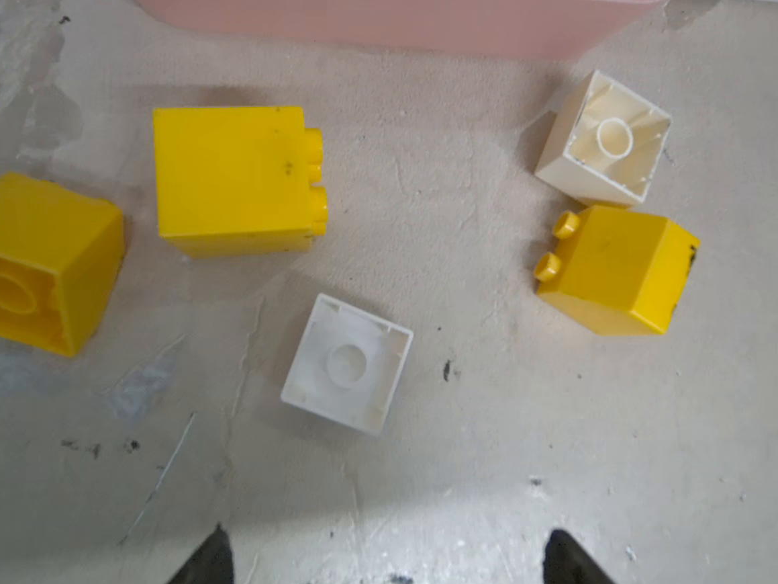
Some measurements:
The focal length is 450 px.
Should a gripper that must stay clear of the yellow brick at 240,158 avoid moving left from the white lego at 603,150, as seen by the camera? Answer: Yes.
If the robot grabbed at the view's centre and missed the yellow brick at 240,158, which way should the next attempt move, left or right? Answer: Left.
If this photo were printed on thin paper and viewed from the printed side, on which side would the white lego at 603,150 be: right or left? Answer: Right.
